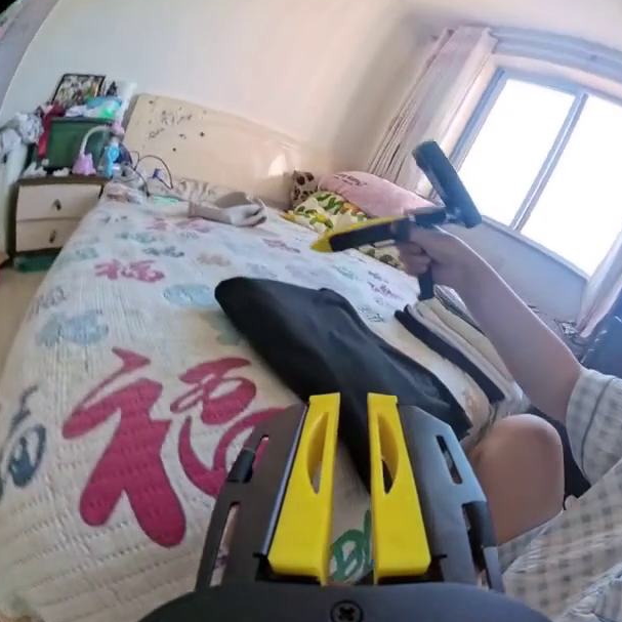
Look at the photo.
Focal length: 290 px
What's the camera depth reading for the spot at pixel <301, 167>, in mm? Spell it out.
two thousand three hundred fifty millimetres
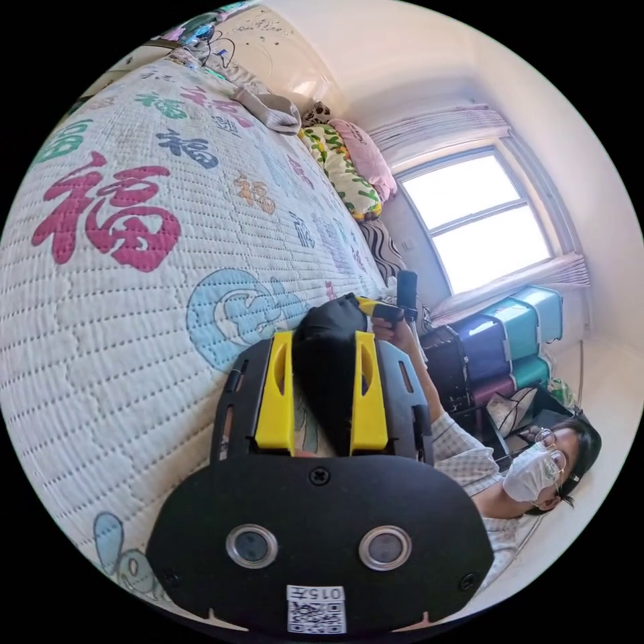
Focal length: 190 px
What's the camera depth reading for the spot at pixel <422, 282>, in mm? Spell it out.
one thousand five hundred fifty-seven millimetres
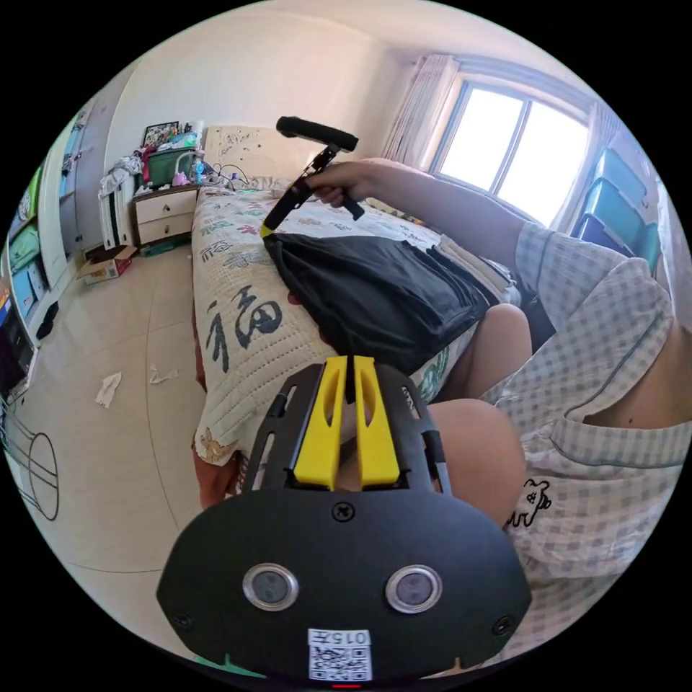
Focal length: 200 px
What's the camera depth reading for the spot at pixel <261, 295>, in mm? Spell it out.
two hundred five millimetres
